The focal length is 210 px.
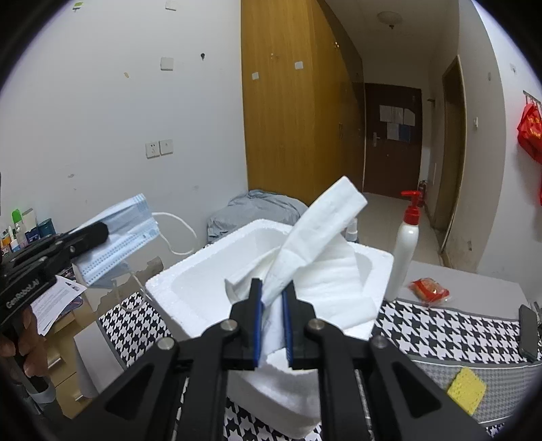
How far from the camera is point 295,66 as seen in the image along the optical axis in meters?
1.081

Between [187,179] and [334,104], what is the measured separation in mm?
1355

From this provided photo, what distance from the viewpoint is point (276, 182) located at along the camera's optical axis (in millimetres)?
1571

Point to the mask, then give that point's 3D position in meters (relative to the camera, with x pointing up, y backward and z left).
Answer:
(118, 238), at (-0.007, -0.147, 0.135)

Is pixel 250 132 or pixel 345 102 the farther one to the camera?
pixel 345 102

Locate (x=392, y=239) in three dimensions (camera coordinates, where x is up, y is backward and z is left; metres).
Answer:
(-0.092, -2.012, -1.327)

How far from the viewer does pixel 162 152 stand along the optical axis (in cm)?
99.4

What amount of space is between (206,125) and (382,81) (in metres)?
3.284

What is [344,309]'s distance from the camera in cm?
12.3

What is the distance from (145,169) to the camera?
3.046 feet

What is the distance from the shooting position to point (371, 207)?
9.451 ft

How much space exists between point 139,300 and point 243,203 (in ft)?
4.074

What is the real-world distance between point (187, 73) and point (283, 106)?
2.282 ft

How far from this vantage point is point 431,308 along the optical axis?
28.5cm

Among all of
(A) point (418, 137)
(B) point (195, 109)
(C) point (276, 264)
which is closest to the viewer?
(C) point (276, 264)

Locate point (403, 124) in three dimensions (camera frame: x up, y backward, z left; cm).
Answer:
(180.5, -266.2, -224.8)

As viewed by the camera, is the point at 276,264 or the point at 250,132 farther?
the point at 250,132

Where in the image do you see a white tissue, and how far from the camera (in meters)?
(319, 238), 0.131 meters

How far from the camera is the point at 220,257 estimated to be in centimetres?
21.6
